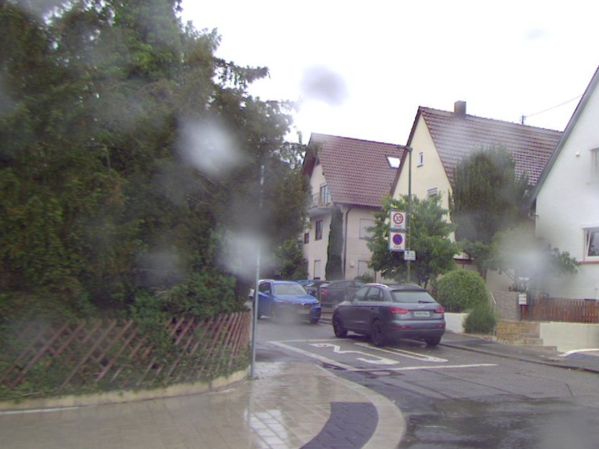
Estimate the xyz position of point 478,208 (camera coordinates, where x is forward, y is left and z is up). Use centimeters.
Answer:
(2463, -712, 62)

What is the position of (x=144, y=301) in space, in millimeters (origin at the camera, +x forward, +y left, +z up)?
(7620, 1834, -900)

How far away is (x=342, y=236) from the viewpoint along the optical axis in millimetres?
42904

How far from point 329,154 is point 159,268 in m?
38.4

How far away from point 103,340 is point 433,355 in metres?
7.58

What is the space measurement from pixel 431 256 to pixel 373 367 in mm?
11137

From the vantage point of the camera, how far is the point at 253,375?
30.3 ft

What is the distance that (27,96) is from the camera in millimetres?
6879

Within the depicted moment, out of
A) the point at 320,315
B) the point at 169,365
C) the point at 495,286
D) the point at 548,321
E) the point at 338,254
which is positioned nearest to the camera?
the point at 169,365

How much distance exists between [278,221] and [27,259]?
216 inches

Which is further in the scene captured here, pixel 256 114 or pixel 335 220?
pixel 335 220

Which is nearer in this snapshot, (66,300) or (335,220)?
(66,300)

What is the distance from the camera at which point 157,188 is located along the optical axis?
318 inches

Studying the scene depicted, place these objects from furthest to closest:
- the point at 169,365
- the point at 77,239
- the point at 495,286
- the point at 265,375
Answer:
the point at 495,286, the point at 265,375, the point at 169,365, the point at 77,239

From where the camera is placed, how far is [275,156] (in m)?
8.58

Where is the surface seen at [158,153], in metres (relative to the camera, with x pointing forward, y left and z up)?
(7.79, 1.68, 0.81)

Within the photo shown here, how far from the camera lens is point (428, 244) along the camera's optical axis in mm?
21674

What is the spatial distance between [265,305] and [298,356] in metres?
14.0

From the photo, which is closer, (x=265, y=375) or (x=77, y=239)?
(x=77, y=239)

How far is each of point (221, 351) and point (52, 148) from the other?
3203 mm

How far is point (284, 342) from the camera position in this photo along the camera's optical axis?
15.0 metres

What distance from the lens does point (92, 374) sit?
23.4 ft

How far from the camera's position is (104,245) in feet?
23.6
